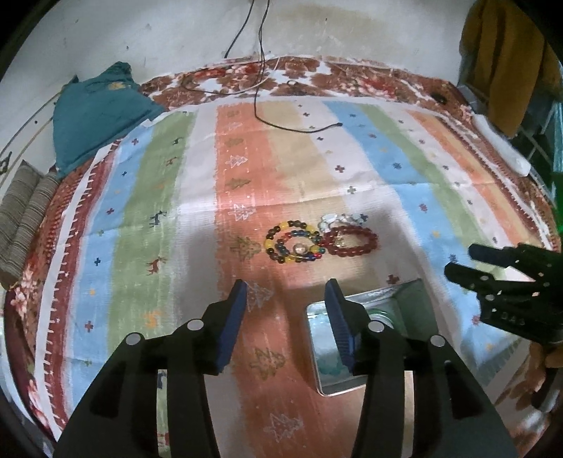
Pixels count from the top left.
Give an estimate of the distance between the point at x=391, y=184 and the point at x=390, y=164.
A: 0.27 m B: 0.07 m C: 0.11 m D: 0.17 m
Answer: B
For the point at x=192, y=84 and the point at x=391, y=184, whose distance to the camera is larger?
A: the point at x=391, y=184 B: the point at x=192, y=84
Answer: B
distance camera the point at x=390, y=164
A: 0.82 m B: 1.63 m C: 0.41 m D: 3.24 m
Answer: C
